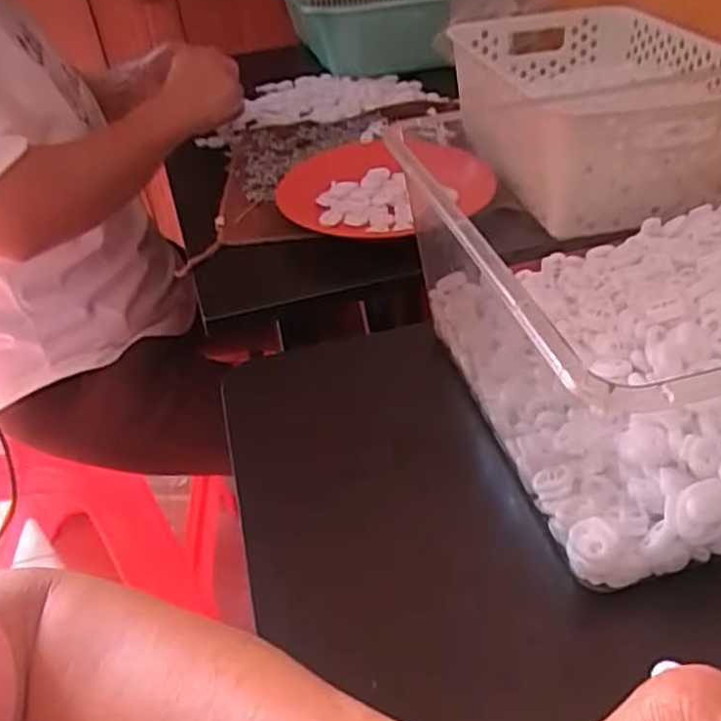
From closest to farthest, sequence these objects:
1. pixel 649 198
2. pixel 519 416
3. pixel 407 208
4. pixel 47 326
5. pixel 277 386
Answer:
pixel 519 416 < pixel 277 386 < pixel 649 198 < pixel 407 208 < pixel 47 326

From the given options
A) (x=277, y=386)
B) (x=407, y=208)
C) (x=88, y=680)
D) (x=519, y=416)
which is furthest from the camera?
(x=407, y=208)

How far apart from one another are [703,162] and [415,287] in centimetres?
35.6

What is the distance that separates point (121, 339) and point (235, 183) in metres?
0.225

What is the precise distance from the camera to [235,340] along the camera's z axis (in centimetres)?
83.3

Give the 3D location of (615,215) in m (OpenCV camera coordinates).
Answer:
(0.213, -0.120, 0.602)

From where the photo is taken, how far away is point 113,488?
899 millimetres

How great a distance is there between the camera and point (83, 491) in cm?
90.2

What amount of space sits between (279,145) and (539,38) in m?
0.316

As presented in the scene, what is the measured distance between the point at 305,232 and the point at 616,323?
29.6 centimetres

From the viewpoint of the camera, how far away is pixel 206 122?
823mm

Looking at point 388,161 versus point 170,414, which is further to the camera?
point 170,414

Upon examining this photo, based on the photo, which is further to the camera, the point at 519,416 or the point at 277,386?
the point at 277,386

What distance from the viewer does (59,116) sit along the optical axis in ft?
2.409

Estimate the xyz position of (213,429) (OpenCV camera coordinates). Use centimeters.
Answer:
(-16.8, 8.0, 83.6)

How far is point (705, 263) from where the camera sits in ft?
1.515

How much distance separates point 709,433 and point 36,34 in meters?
0.750

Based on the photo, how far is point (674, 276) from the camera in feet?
1.521

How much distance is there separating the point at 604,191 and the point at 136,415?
56.0 cm

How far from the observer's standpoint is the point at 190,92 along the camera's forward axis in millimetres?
794

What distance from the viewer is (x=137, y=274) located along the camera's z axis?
0.851m

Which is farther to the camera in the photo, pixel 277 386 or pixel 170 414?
pixel 170 414

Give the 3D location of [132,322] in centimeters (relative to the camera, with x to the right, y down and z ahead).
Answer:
(-26.0, -4.3, 84.7)
